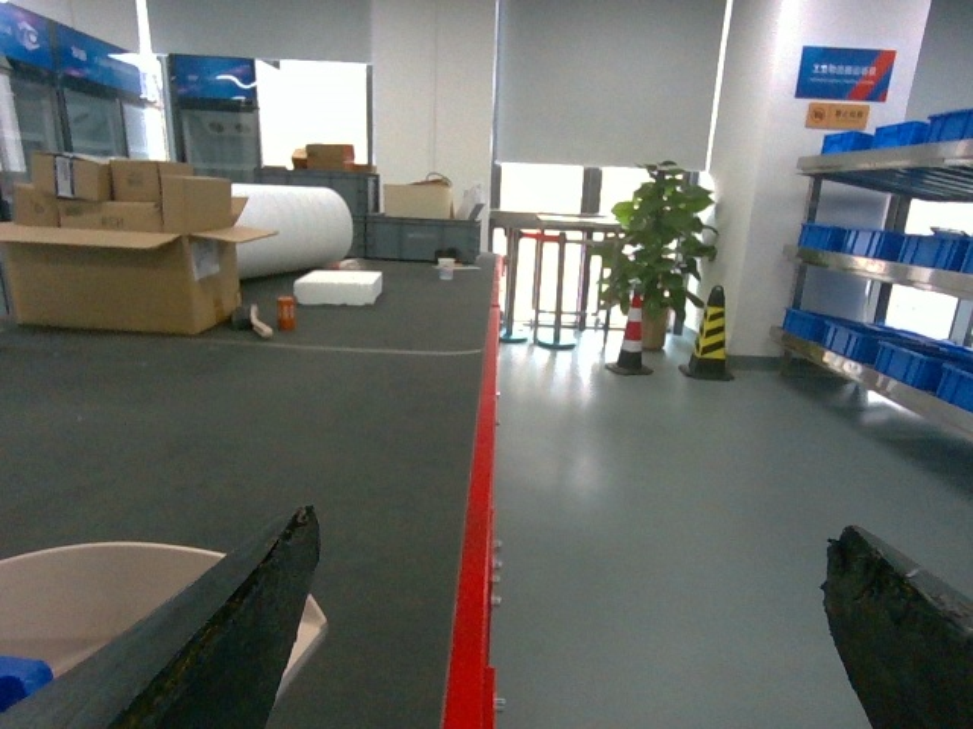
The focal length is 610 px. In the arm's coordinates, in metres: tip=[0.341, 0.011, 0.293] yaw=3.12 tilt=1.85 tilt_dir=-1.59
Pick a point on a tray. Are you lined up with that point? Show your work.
Tray: pixel (105, 600)
Going straight down, the gripper lands: below the image
Error right in the image: about -0.228 m
Error up in the image: about 0.207 m
Image right, in the arm's axes = (cos(yaw), sin(yaw)) = (cos(3.12), sin(3.12)) = (-1.000, 0.022)
Image up, in the arm's axes = (-sin(yaw), cos(yaw)) = (-0.022, -1.000)
Move = error right * image right + error up * image up = -0.228 * (-1.000, 0.022) + 0.207 * (-0.022, -1.000) = (0.223, -0.212) m
Target = tip + move = (0.341, 0.011) + (0.223, -0.212) = (0.564, -0.201) m
Length of the move = sqrt(0.223^2 + (-0.212)^2) = 0.308 m
Lined up (within 0.02 m)? 0.308 >= 0.02, so no
